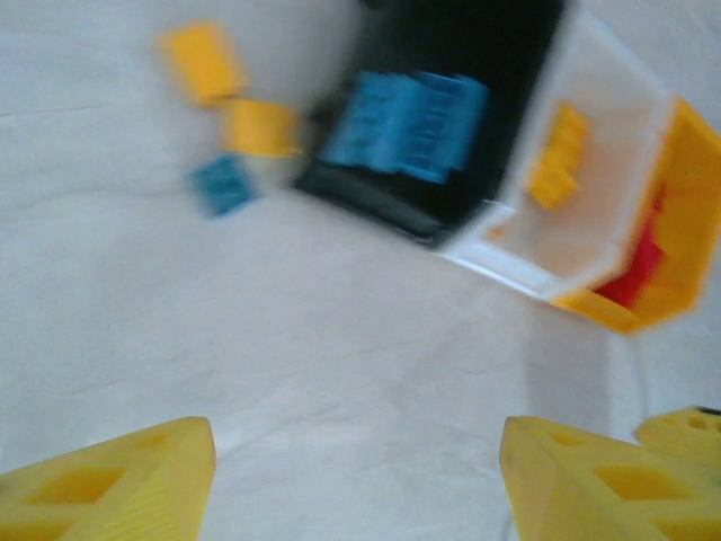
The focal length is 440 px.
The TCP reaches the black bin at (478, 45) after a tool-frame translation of 3.5 inches to the right, 3.2 inches up and 11.2 inches forward.
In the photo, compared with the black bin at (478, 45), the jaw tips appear lower.
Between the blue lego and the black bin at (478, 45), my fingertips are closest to the blue lego.
